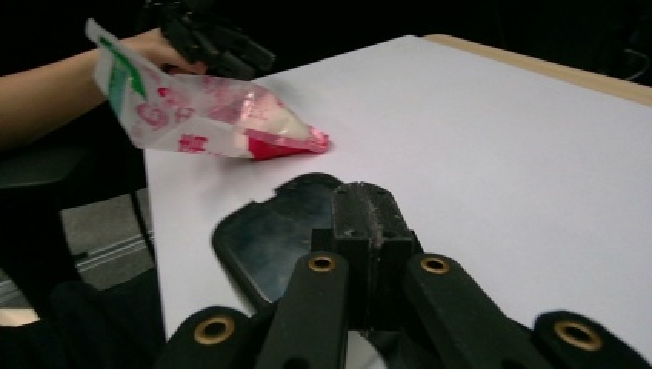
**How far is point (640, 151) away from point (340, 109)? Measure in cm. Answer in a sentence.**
It's about 30.8 cm.

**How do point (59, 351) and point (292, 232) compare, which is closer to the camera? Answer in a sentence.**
I'd say point (292, 232).

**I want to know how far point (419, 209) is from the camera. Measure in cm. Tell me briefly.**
About 28.0 cm from the camera.

